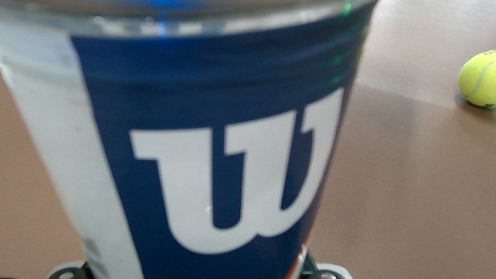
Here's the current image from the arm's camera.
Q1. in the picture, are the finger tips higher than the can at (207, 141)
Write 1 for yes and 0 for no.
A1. 0

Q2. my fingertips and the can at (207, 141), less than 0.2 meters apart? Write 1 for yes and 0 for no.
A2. 1

